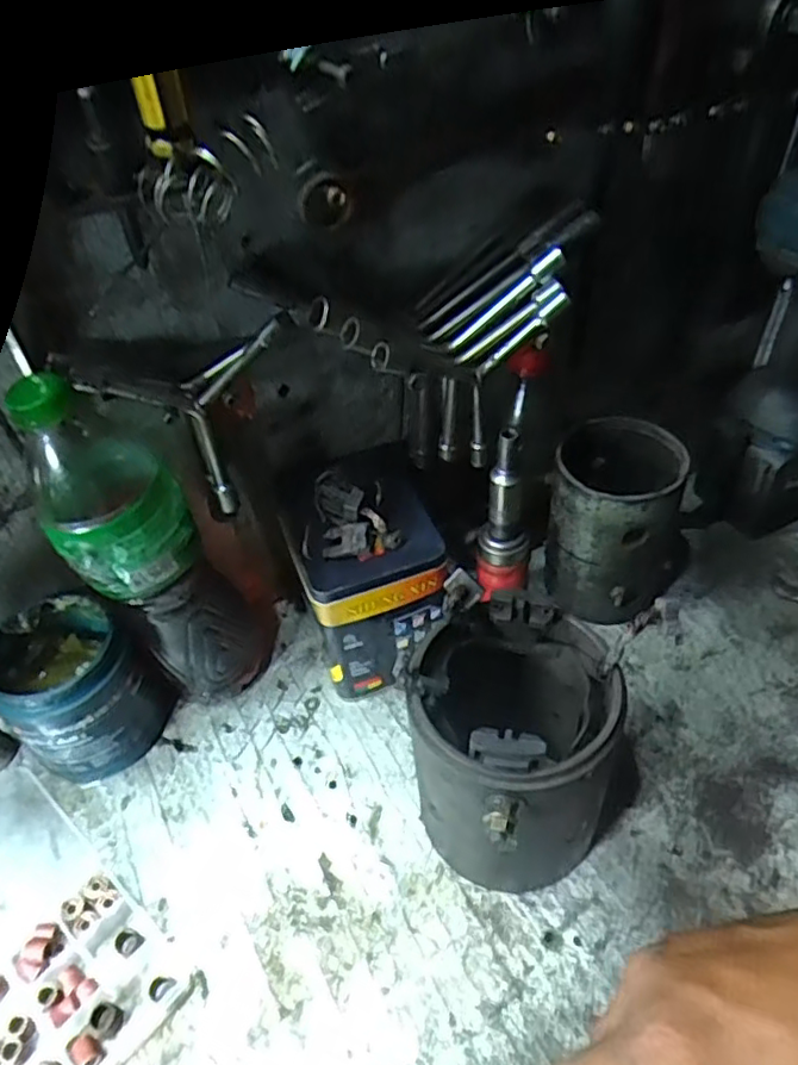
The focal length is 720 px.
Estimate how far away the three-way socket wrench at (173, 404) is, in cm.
43.3
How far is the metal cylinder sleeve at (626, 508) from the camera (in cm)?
55.7
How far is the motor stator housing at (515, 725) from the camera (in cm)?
41.6
